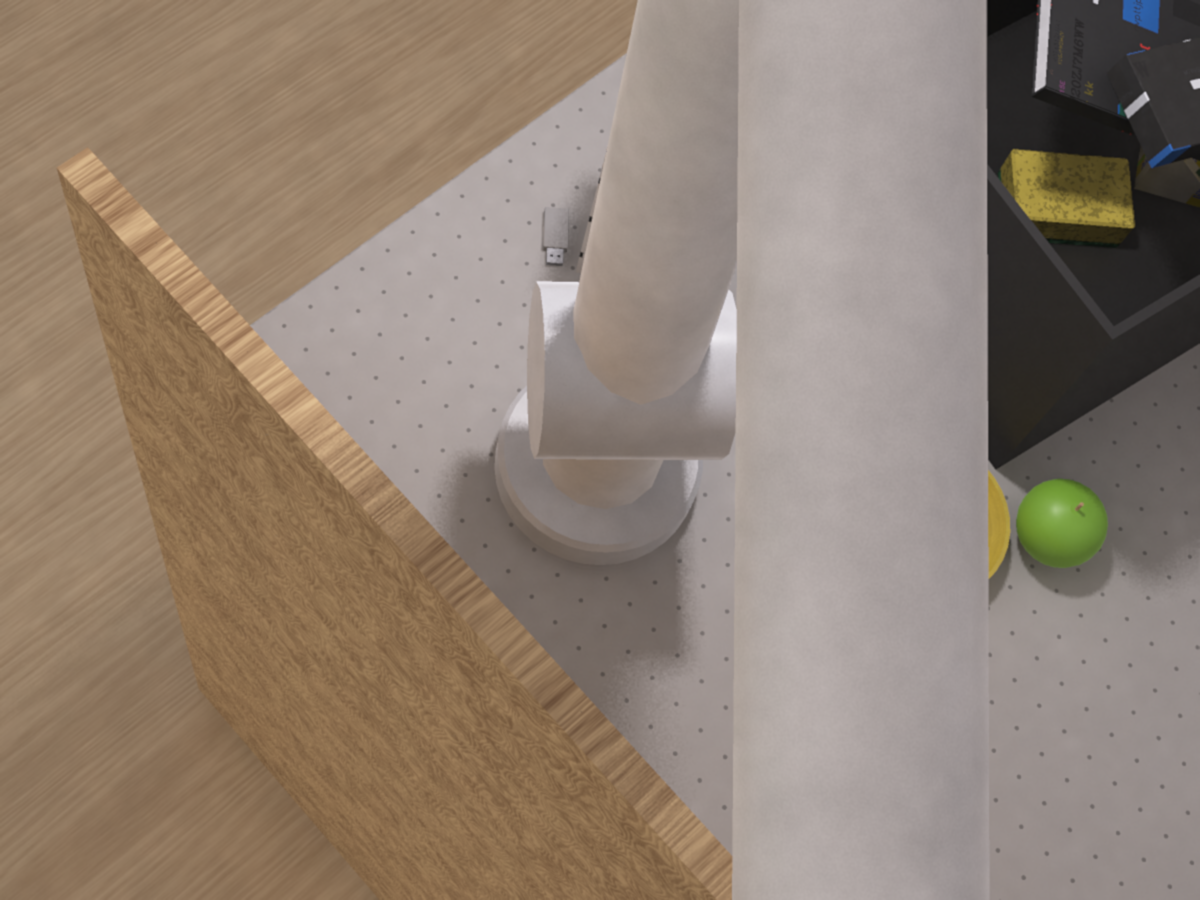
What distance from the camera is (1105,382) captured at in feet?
4.207

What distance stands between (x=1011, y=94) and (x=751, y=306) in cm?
92.9

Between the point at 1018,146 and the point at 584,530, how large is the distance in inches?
18.92

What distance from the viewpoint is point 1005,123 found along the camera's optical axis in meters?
1.447

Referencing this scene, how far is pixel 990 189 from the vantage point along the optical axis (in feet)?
3.842

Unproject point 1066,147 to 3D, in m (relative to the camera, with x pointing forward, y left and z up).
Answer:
(1.446, -0.360, 0.233)

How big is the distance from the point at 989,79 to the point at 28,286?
117.2 cm

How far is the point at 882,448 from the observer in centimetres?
57.3

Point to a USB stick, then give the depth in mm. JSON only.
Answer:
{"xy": [555, 234], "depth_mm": 1356}

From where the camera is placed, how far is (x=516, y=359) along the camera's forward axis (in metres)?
1.323

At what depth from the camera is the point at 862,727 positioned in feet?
1.855

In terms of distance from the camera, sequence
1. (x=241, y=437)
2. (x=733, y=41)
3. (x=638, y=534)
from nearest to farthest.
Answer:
(x=733, y=41) → (x=241, y=437) → (x=638, y=534)

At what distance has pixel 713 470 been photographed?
1.311 meters

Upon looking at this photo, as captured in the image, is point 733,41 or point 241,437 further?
point 241,437

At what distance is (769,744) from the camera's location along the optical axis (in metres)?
0.580

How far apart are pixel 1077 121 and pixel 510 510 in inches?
21.94

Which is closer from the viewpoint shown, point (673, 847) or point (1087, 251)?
point (673, 847)

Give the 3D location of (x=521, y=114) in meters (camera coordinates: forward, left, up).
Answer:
(2.301, 0.096, 0.412)
